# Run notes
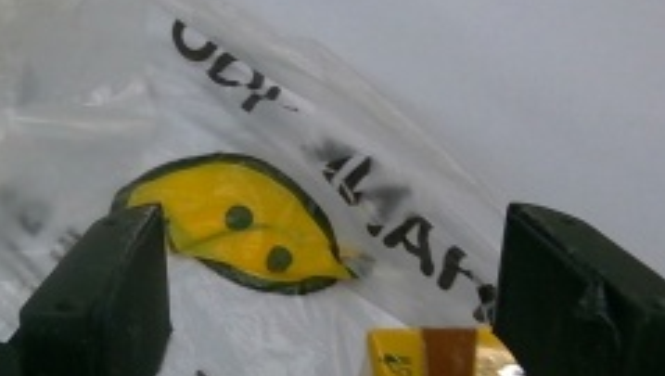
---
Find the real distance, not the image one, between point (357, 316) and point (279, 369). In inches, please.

1.4 in.

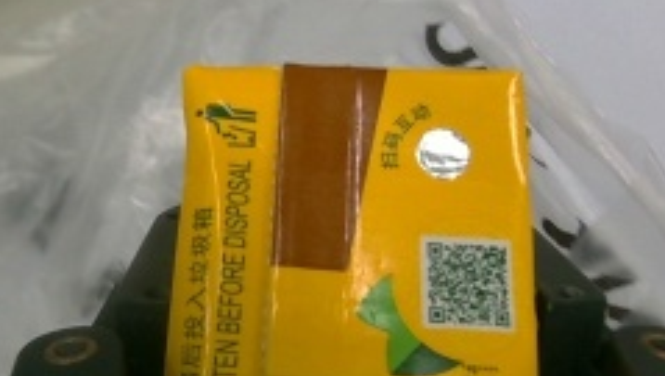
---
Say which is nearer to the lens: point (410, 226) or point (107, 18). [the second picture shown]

Point (410, 226).

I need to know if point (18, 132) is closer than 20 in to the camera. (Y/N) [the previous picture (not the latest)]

Y.

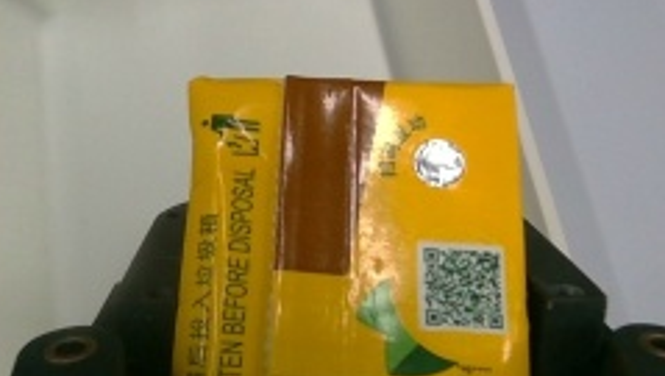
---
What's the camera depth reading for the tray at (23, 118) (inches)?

10.9 in.

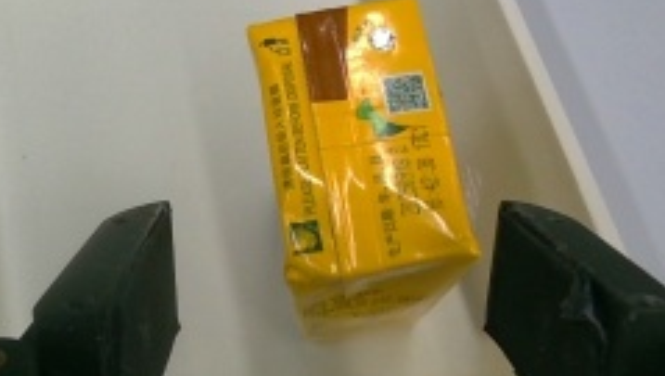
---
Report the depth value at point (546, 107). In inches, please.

6.8 in.

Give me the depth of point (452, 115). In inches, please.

8.8 in.

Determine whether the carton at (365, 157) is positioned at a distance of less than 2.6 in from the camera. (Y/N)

N.

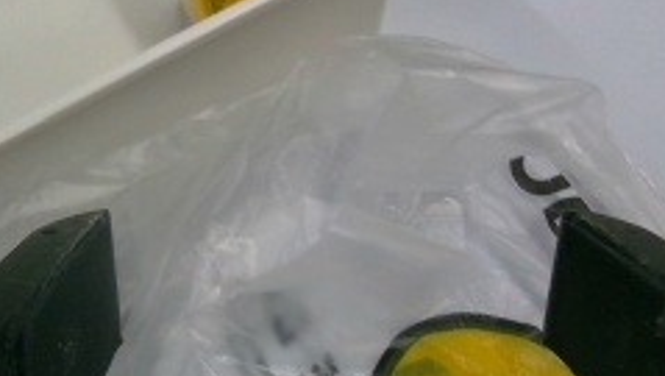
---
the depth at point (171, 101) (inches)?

7.5 in.

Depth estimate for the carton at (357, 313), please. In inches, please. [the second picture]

2.9 in.

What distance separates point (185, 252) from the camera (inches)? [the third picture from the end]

3.0 in.

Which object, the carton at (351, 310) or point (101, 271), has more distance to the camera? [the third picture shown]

Point (101, 271).

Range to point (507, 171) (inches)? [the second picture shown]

3.1 in.

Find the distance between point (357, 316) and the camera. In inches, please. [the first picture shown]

9.2 in.

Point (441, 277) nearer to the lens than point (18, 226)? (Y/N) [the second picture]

Y.

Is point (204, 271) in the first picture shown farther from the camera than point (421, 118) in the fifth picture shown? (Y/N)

Y.

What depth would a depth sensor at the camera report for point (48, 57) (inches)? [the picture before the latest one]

10.4 in.

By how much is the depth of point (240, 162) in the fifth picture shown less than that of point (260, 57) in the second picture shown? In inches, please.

1.2 in.

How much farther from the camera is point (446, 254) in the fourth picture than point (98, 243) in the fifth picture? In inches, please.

1.3 in.

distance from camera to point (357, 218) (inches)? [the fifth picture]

8.6 in.

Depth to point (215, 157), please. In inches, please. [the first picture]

10.4 in.

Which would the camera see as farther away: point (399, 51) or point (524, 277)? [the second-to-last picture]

Point (399, 51).

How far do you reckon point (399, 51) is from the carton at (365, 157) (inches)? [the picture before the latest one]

1.1 in.

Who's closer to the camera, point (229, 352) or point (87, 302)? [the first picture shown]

Point (87, 302).

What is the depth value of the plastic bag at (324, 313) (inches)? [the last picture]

8.3 in.

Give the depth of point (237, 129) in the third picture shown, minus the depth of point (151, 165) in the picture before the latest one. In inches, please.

-6.4 in.

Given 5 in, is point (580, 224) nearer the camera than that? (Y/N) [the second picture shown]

N.

